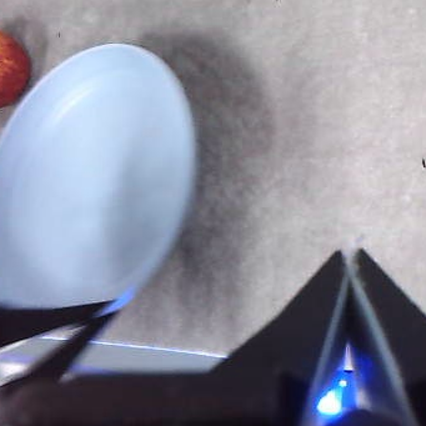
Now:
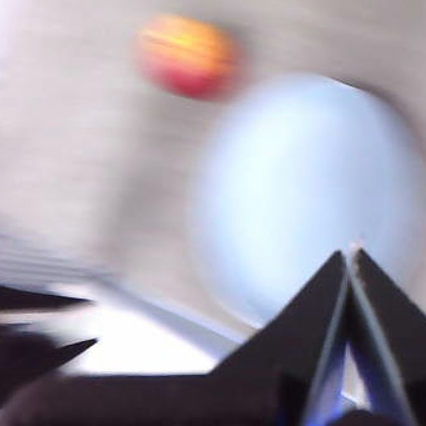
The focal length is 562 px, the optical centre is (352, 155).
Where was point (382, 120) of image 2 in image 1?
[182, 82]
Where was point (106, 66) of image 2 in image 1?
out of view
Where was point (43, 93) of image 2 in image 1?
out of view
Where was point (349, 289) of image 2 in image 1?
on the gripper
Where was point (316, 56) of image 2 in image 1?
[98, 34]
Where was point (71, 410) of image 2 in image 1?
on the gripper
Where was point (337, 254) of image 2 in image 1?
on the gripper
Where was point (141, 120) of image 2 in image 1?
out of view
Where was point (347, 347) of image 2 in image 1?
on the gripper
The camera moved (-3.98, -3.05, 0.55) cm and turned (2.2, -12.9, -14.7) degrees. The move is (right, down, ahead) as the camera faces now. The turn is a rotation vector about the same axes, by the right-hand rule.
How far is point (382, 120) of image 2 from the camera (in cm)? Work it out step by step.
Same point in image 1: (182, 82)
Lens distortion: small
Corrected for the turn = (182, 82) rotated by (-2.2, 12.9, 14.7) degrees = (333, 83)
Parallax in x = 333 - 382 = -49 px
Pixels from centre = 333 - 352 = -19 px
Depth = (focal length * move right - pixels from centre * move ahead) / parallax = (562 * (-3.98) - (-19) * 0.55) / (-49) = (-2236.76 - (-10.45)) / (-49) = -2226.31 / (-49) = 45.4 cm
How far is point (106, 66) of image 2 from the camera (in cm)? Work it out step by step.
Same point in image 1: out of view, so can't triangulate
Depth by eye: about 67.5 cm
